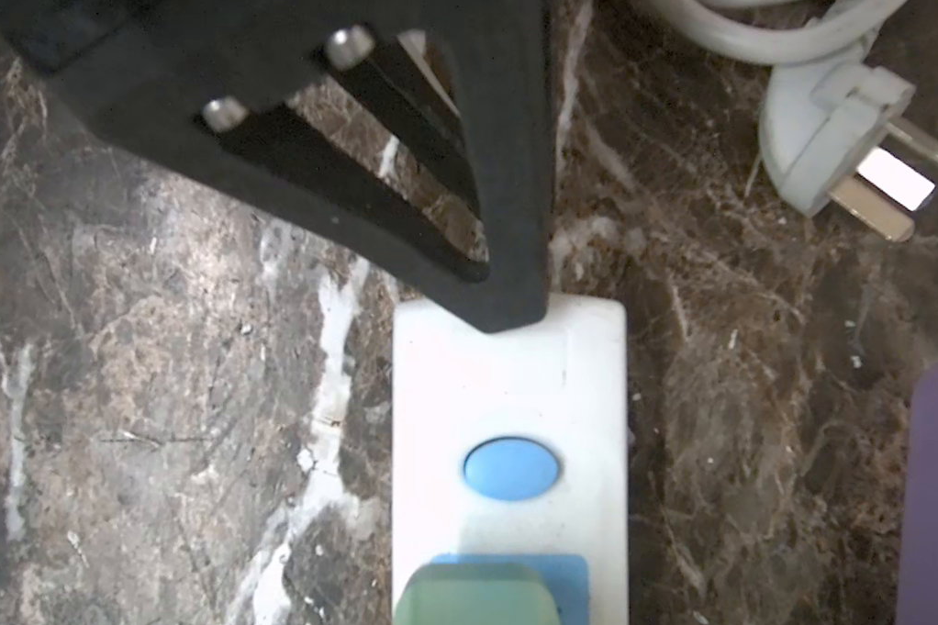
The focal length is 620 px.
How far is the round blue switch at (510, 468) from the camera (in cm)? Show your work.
True span ≈ 2.0 cm
Edge pixels: (463, 468), (559, 468)
Span in the image = 559 − 463 = 96 px
Distance = focal length × true span ÷ span in the image = 620 × 2.0 ÷ 96 = 12.9 cm
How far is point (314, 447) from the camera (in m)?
0.160
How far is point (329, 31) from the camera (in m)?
0.069
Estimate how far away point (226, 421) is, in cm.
16.0
